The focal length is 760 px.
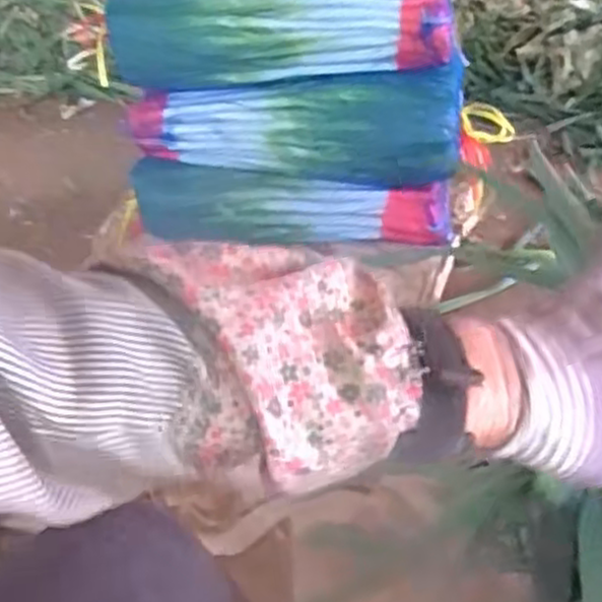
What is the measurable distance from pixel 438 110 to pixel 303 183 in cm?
30.1

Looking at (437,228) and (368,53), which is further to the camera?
(437,228)

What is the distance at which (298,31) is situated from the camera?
4.464ft

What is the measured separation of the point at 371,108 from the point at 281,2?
0.253m

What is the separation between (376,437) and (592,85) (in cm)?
219.5

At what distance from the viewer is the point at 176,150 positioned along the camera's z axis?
5.034ft

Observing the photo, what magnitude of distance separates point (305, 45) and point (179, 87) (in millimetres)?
305

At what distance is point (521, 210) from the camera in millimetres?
1617

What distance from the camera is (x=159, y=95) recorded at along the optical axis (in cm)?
156.2

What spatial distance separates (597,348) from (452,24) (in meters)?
1.100

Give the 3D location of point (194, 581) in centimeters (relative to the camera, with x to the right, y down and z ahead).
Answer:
(-4.9, 12.8, 35.7)

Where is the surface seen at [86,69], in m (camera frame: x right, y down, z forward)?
(-0.792, -0.859, 2.756)

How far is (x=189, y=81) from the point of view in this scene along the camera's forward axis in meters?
1.505

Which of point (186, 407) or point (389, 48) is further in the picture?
point (389, 48)

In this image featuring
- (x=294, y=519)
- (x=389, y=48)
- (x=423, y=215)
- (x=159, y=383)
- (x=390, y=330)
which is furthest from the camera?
(x=423, y=215)

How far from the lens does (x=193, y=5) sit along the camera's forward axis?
1.381 m

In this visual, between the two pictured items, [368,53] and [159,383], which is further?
[368,53]

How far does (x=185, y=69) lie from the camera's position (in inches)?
58.33

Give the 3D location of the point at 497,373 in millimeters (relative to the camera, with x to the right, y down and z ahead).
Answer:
(88, 32, 339)

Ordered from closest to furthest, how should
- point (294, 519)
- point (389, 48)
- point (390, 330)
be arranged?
point (390, 330) < point (294, 519) < point (389, 48)

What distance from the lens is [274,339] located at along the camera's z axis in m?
0.290

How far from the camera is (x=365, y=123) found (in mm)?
1393

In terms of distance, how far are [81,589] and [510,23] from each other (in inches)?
97.03
